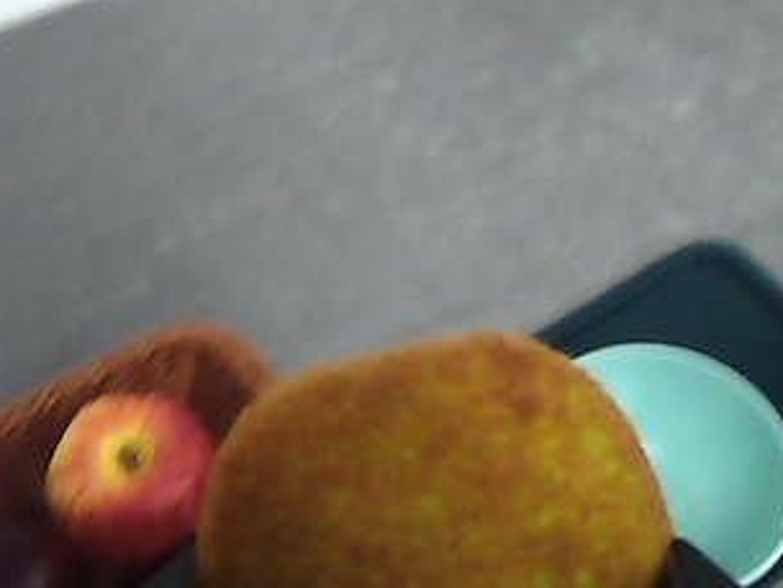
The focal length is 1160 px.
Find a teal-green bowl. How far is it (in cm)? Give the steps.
Position in the image: (720, 448)
Opposite edges: (653, 344), (776, 558)
Size in pixels = √((776 − 653)² + (558 − 344)²) = 247 px
True size ≈ 10.9 cm
Distance from the camera = focal length × true size / size in pixels = 1160 × 10.9 / 247 = 51.2 cm
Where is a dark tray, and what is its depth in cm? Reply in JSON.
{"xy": [704, 299], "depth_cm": 61.1}
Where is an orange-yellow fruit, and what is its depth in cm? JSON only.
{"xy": [435, 537], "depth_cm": 10.0}
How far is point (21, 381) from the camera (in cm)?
57.3
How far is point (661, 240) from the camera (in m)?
0.637
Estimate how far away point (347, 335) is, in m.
0.593
